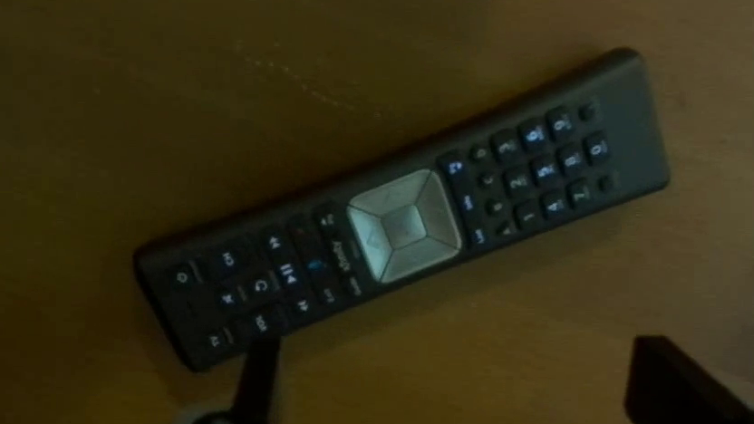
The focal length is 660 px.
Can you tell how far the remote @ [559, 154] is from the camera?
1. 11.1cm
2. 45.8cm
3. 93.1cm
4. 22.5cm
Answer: 4.
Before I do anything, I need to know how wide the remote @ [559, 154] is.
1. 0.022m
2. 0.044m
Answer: 2.
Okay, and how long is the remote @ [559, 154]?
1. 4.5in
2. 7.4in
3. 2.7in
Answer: 2.
